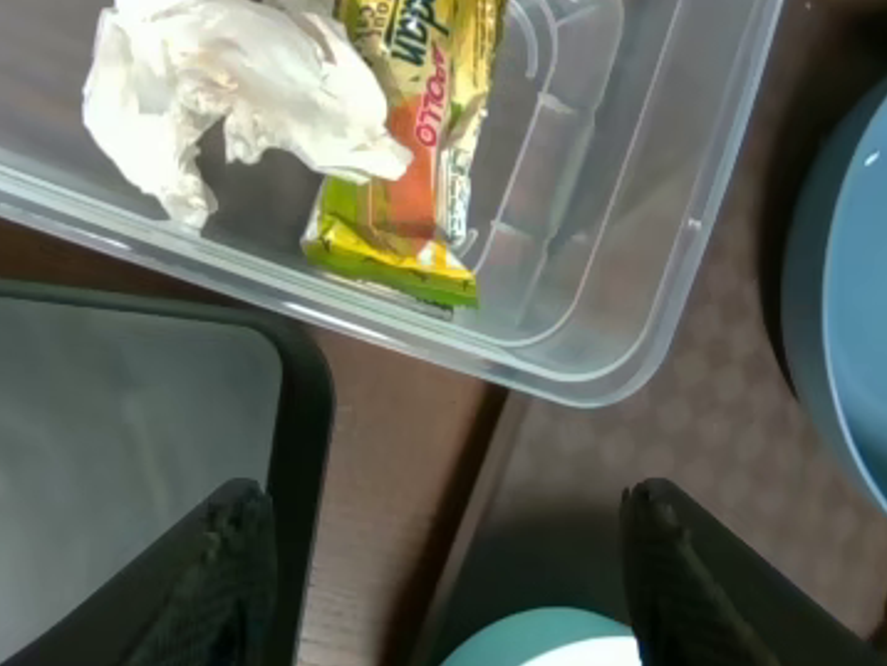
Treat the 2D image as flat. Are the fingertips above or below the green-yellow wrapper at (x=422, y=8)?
below
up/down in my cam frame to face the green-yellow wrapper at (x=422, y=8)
up
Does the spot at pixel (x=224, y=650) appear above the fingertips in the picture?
no
